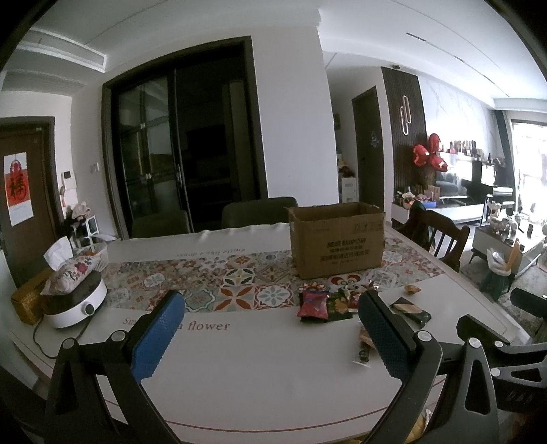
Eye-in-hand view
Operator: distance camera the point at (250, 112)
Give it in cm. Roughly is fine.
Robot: That's 150 centimetres.
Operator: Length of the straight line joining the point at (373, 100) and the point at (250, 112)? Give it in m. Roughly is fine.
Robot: About 2.19 metres apart.
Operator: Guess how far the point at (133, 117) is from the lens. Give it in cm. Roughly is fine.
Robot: 149 centimetres.
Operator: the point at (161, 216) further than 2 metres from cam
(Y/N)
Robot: N.
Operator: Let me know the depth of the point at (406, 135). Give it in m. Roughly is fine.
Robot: Close to 2.19 metres.
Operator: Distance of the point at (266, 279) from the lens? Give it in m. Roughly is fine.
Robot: That's 0.54 metres.
